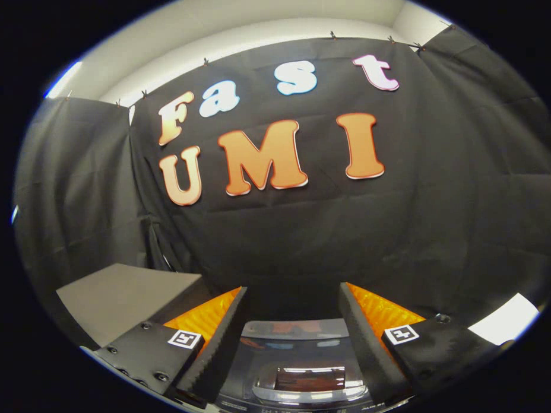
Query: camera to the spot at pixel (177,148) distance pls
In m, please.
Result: 0.909 m
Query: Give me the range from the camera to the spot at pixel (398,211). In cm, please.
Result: 71.1 cm
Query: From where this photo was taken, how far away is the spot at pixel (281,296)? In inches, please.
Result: 36.0 in
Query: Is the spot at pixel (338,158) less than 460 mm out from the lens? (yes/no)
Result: no
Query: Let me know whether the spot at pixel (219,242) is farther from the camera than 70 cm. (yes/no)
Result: yes
